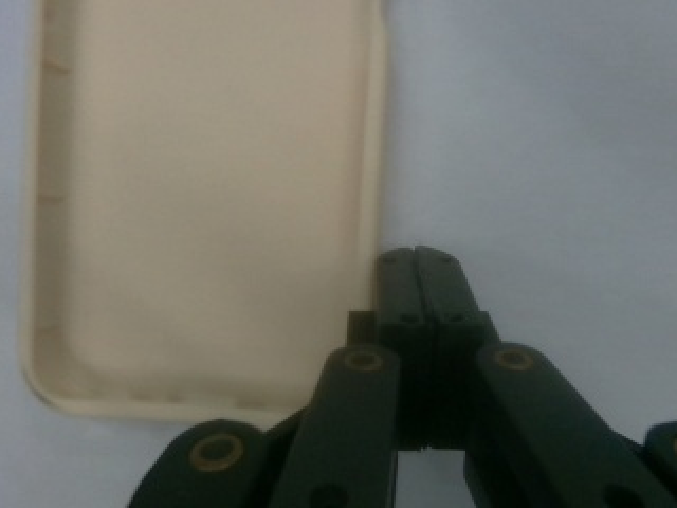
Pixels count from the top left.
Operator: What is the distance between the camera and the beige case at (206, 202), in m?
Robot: About 0.122 meters.
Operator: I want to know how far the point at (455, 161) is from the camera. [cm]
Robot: About 11.9 centimeters.
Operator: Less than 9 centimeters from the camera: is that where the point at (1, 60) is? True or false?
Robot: False.
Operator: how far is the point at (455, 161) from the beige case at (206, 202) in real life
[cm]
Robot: About 6.6 centimeters.
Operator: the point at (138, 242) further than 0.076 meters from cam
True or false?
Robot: True.
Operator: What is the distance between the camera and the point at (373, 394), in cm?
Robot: About 6.3 centimeters.
